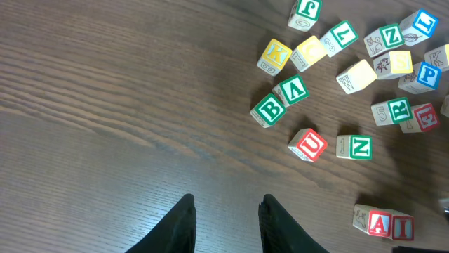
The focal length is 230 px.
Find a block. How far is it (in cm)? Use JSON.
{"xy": [276, 55], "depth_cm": 28.1}
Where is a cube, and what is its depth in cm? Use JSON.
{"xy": [340, 37], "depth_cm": 29.0}
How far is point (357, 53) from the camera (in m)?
0.324
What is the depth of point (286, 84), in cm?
27.9
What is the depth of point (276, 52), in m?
0.281
